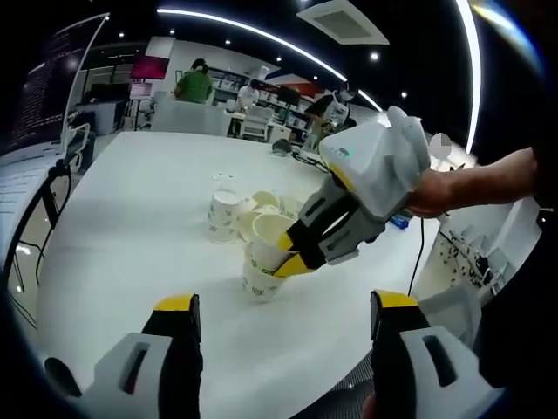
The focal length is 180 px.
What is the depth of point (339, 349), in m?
0.218
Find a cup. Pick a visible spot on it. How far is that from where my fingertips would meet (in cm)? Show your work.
Where the fingertips would meet: at (280, 280), depth ≈ 12.4 cm
Cup: at (225, 201), depth ≈ 31.2 cm
Ahead = object depth − fingertip depth = 31.2 − 12.4 = 18.8 cm
Right of the fingertips ≈ -10.1 cm
Down from the fingertips ≈ -6.5 cm
Total distance = √(ahead² + right² + down²) = √(18.8² + (-10.1)² + (-6.5)²) = 22.3 cm
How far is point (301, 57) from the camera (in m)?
3.647
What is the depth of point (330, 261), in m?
0.180
